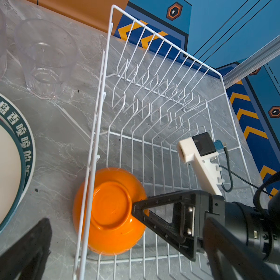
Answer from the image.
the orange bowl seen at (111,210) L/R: left
